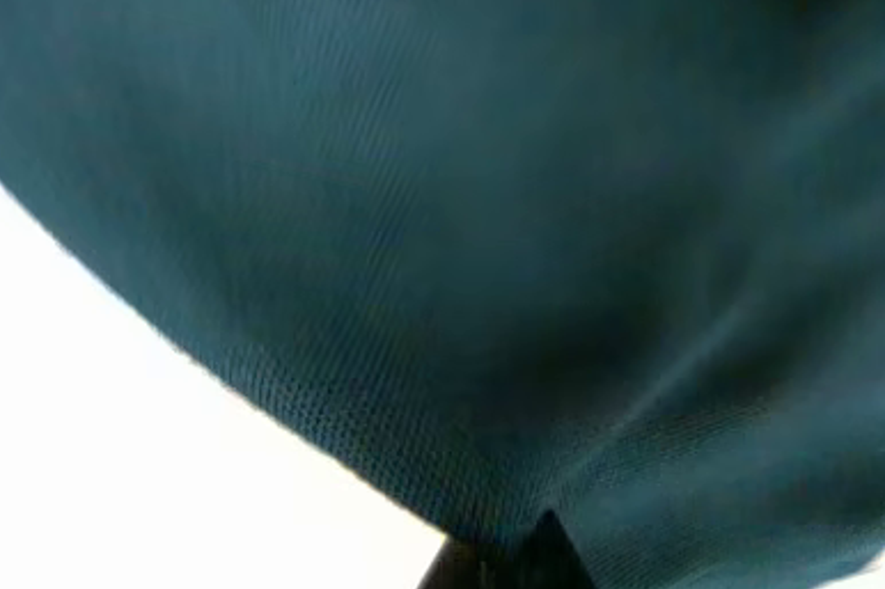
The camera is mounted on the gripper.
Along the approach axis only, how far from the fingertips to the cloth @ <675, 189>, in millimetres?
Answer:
About 60mm, forward only.
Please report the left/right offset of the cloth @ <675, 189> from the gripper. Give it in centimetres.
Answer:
Estimate: 3.0cm right.
